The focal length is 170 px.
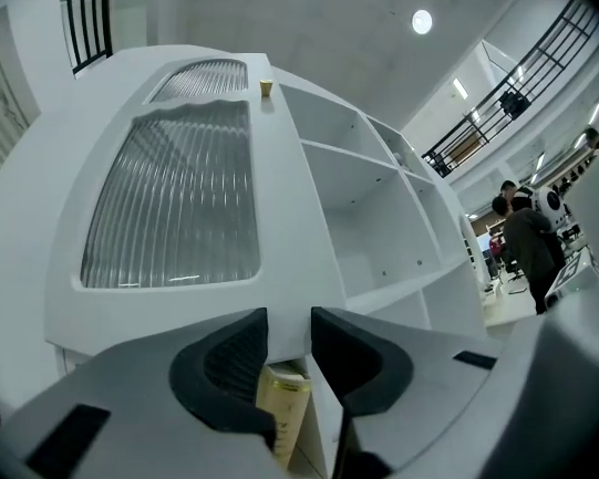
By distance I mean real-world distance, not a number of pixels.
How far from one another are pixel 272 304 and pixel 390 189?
533mm

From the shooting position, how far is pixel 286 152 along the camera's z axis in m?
0.145

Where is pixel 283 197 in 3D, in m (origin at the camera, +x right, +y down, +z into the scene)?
(-0.012, -0.034, 0.133)

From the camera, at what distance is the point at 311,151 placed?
345 mm

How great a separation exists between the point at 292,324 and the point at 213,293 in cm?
5.9

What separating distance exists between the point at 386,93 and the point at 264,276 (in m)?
5.778

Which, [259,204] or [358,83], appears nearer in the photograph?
[259,204]

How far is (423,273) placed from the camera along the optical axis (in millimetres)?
416

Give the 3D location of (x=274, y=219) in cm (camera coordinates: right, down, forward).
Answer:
(-2.0, -1.5, 12.7)

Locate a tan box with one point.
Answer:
[287,418]

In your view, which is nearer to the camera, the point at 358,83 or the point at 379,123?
the point at 379,123

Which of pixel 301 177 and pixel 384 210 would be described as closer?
pixel 301 177

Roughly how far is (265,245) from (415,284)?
1.003ft

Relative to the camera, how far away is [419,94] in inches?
120.79

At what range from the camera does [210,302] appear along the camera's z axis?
4.07 inches

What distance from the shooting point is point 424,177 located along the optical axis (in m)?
0.604

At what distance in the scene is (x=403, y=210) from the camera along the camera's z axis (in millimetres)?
463

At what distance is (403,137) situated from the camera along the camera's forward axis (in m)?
0.672
